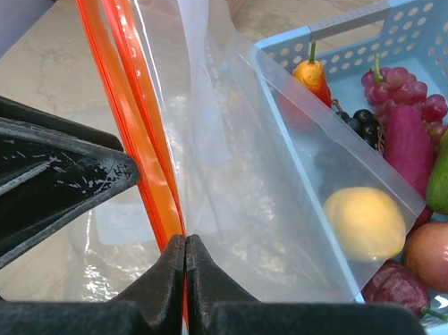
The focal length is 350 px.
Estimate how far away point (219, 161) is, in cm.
35.6
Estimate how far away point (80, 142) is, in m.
0.132
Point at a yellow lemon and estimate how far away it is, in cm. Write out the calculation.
Position in the image: (364, 216)
Edges: (350, 187), (384, 259)
Size in pixels = √((384 - 350)² + (259 - 187)²) = 80 px
Real size ≈ 6.1 cm
Distance = focal length × real size / size in pixels = 350 × 6.1 / 80 = 26.7 cm
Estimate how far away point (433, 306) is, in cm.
27.9
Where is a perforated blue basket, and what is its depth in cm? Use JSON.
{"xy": [421, 37], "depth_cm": 37.5}
